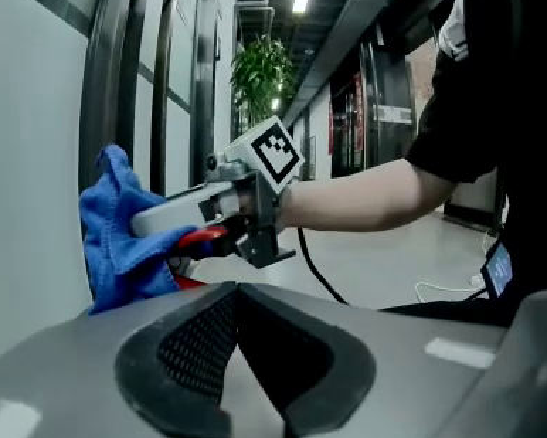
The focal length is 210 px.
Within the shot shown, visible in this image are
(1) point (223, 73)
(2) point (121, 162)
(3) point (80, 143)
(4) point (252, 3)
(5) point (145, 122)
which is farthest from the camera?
(4) point (252, 3)

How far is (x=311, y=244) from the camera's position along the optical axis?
1.679 m

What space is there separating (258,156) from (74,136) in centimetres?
38.3

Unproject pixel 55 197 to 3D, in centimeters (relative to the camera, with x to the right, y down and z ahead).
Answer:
(-37.7, -2.0, 25.8)

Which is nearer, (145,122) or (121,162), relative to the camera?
(121,162)

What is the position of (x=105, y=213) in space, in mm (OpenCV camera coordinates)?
(-138, 0, 145)

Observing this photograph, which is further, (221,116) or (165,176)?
(221,116)

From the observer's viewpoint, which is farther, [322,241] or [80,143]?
[322,241]

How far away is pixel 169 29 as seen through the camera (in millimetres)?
437

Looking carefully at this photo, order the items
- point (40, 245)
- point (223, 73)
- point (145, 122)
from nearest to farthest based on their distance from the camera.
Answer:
point (40, 245) → point (145, 122) → point (223, 73)

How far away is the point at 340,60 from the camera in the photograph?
377.6 cm

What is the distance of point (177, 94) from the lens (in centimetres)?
79.3

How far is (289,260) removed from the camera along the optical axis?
1.348 meters

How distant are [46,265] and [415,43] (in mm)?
4528

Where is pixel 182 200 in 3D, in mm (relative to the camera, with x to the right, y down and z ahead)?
(-80, -15, 176)

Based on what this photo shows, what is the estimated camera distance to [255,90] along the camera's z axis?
166.0 centimetres

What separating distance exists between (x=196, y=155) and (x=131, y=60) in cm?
75.5

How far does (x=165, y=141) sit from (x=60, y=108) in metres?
0.319

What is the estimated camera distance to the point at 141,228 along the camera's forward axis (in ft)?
0.529

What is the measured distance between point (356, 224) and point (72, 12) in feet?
2.112

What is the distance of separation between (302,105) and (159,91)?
5599 millimetres

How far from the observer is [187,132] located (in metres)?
0.988

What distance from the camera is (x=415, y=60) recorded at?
269.3 cm
